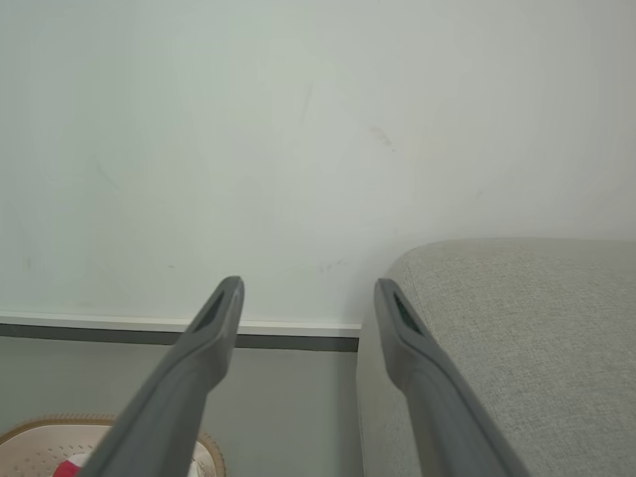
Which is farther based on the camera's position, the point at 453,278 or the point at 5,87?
the point at 5,87

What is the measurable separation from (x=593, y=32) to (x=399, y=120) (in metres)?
0.26

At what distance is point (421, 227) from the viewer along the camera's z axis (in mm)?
556

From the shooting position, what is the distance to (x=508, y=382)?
22.4 cm

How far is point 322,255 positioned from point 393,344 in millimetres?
503

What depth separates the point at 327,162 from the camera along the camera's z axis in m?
0.51

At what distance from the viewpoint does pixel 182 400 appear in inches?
2.65

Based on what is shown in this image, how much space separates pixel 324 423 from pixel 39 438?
0.41 meters

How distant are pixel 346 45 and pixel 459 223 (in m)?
0.32

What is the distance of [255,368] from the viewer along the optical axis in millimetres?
646

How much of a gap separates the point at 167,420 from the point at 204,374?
17mm

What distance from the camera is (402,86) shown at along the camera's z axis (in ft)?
1.51

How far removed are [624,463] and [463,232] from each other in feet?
1.38

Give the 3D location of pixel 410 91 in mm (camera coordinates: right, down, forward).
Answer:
(125, -198, 462)

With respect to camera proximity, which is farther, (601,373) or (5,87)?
(5,87)

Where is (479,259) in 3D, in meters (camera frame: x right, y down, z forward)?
(0.175, 0.023, 0.356)

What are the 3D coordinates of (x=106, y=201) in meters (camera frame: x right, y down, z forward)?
(-0.353, -0.061, 0.547)

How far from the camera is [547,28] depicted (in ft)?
1.38

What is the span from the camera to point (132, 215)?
0.56 metres

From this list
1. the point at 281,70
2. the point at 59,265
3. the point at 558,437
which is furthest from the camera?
the point at 59,265

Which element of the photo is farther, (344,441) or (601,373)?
(344,441)

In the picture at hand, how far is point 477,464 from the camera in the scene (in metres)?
0.05

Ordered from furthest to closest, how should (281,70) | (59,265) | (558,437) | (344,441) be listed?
(59,265), (344,441), (281,70), (558,437)
